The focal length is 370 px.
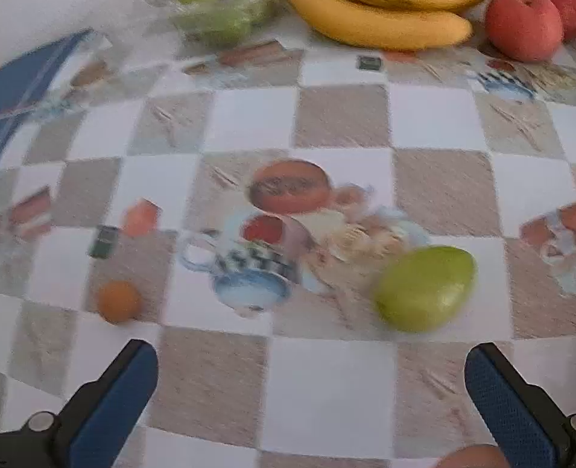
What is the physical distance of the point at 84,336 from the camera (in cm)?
21.1

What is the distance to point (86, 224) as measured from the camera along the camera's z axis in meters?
0.250

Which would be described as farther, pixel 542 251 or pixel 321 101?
pixel 321 101

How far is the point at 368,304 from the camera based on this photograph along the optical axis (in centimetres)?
19.3

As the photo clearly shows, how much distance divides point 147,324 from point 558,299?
0.805ft

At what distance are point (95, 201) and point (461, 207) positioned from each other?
0.258 meters

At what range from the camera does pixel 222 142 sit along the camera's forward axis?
0.849 feet

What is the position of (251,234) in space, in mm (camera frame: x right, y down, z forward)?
(-22, 1, 223)

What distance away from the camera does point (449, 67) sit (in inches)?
10.27

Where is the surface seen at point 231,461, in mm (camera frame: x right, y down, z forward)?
(-31, 118, 166)

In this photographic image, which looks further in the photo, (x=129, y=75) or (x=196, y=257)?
(x=129, y=75)

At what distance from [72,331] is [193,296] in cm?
9.5

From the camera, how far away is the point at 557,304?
0.170 metres

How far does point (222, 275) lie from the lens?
215 millimetres

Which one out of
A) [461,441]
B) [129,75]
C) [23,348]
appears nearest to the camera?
[461,441]

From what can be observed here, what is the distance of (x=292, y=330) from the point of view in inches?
7.63

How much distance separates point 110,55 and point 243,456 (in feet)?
1.377
